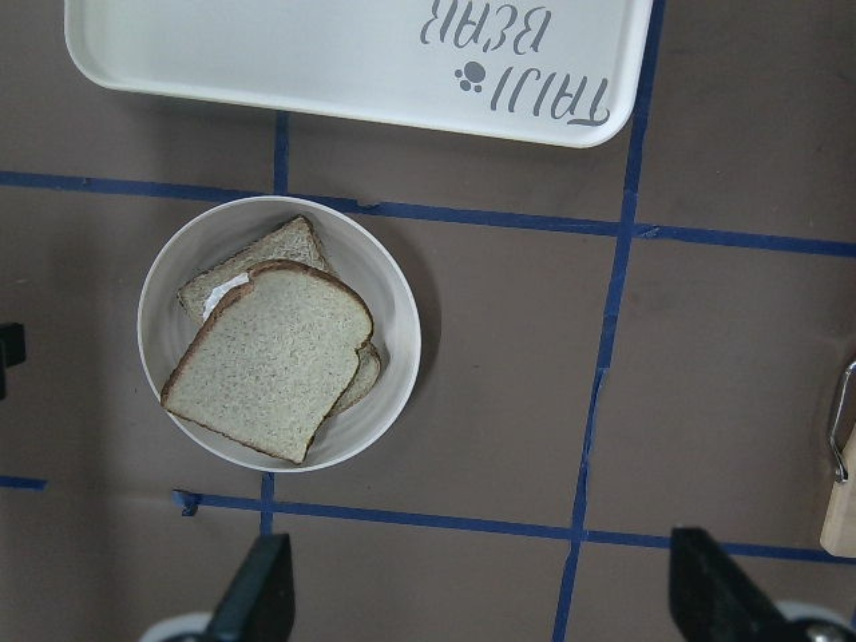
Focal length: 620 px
Prompt: Which side of the plate seen at column 228, row 228 would you tap to send it away from the middle of the picture, right or left?
Response: right

Prompt: Suppose a robot must pull the plate seen at column 228, row 228, not push it, so it ends up further off-centre in the image. Which side of the plate seen at column 228, row 228 should the gripper hold, left or right?
Response: left

